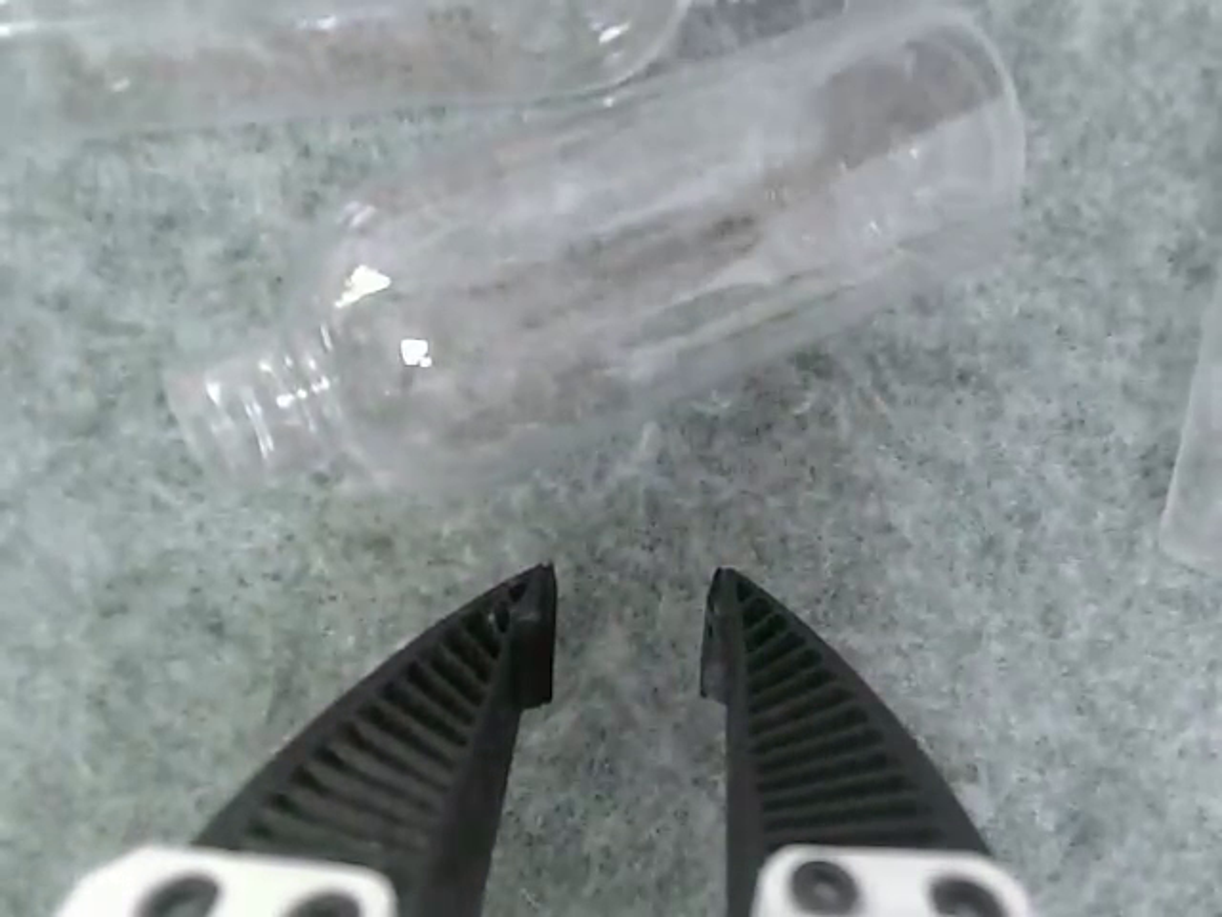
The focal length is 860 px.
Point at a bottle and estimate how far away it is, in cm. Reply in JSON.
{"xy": [562, 277], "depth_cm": 13.8}
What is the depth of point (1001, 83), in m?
0.153
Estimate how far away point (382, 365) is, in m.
0.132
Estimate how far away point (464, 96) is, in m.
0.138
